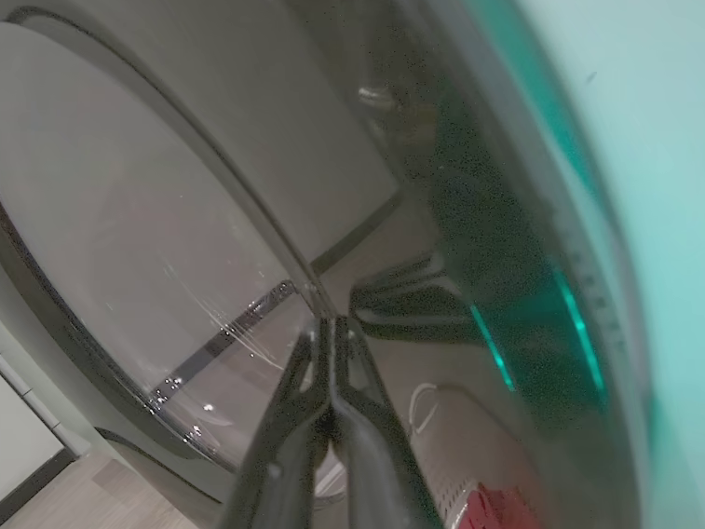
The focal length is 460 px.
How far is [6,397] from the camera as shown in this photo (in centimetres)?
95.4

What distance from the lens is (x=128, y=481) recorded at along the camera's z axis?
0.90 metres

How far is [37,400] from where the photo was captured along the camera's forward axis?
100.5 centimetres

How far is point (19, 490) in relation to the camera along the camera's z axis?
0.96 m
